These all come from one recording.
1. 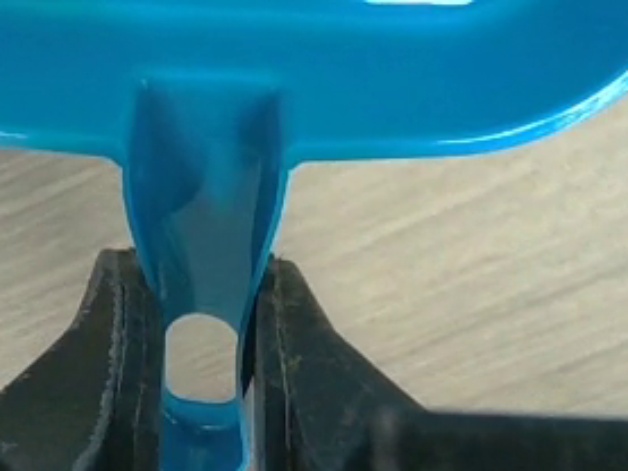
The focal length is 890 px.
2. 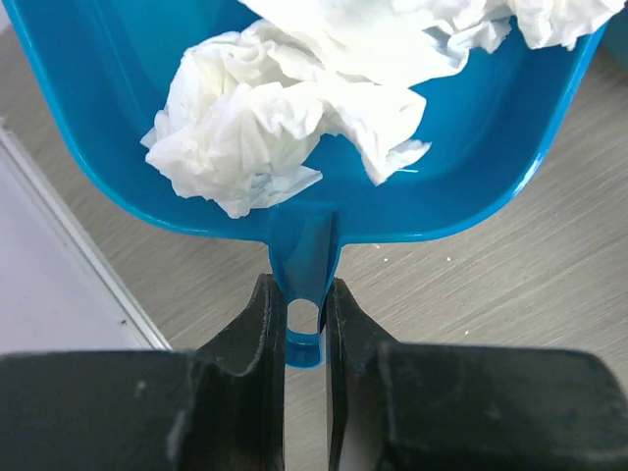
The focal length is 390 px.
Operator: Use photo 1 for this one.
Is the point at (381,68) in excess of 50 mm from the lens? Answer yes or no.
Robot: Yes
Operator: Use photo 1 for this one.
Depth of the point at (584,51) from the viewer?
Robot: 107 mm
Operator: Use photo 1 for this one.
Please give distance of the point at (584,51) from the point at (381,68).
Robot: 24 mm
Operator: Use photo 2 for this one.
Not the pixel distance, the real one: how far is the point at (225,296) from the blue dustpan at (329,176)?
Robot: 301 mm
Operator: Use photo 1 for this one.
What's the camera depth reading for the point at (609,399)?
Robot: 295 mm
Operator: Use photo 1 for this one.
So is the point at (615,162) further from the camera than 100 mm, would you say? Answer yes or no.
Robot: Yes
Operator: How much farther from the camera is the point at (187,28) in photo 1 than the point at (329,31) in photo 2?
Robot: 24 mm
